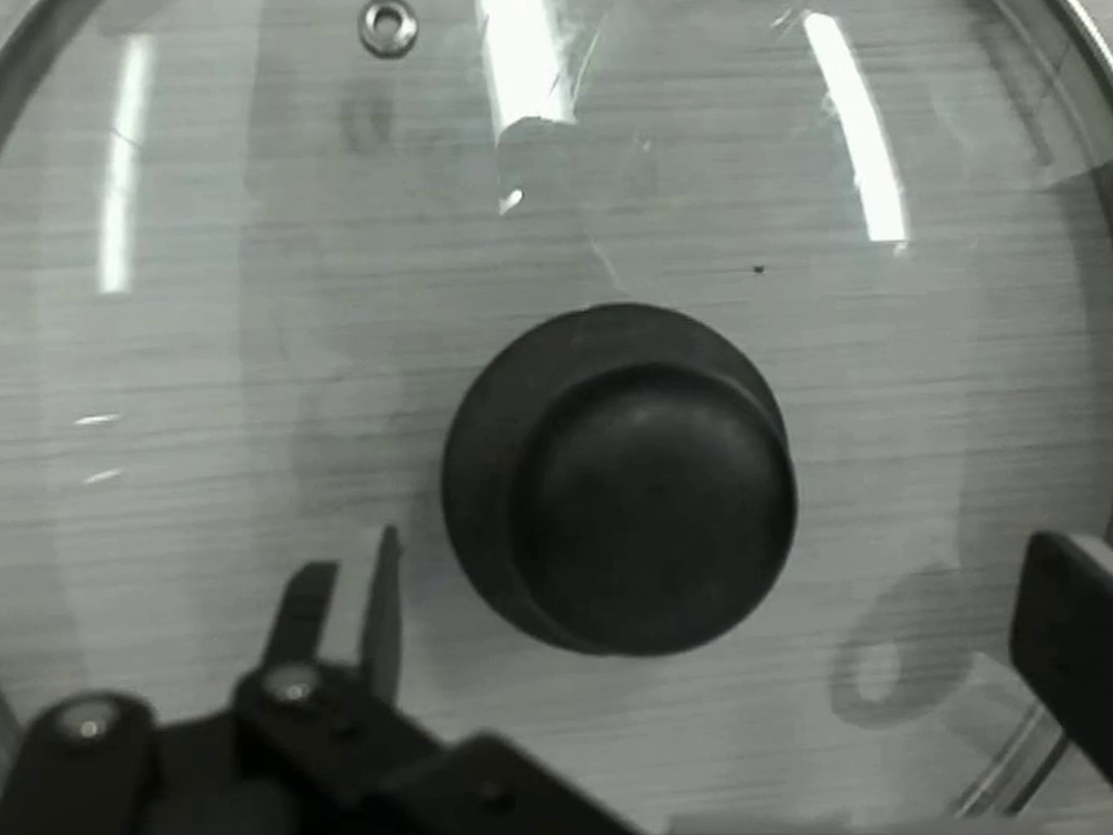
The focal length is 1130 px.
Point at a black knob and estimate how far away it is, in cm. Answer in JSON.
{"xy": [616, 462], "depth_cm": 16.4}
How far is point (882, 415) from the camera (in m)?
0.232
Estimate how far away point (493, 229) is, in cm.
21.5
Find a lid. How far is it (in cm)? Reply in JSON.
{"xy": [383, 122], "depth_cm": 20.9}
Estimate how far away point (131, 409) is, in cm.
21.3
